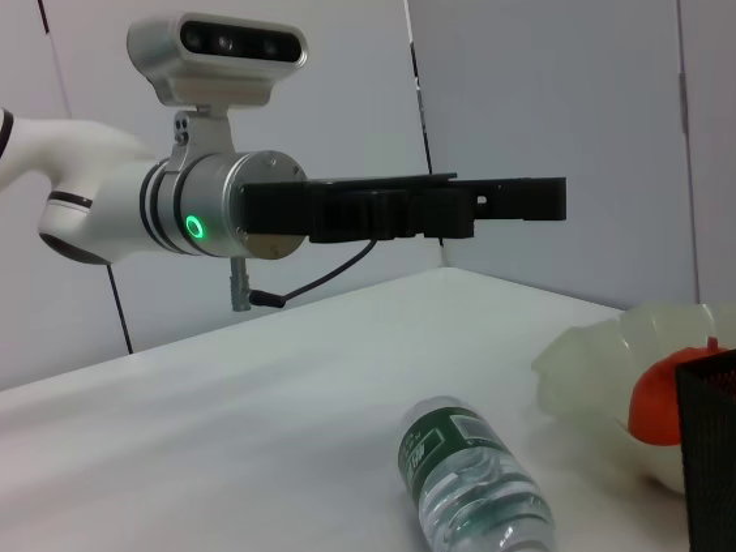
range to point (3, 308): 84.0cm
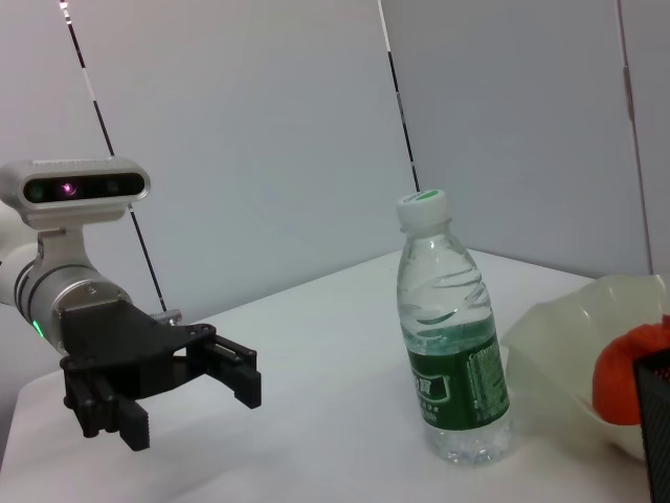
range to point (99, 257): 82.6cm
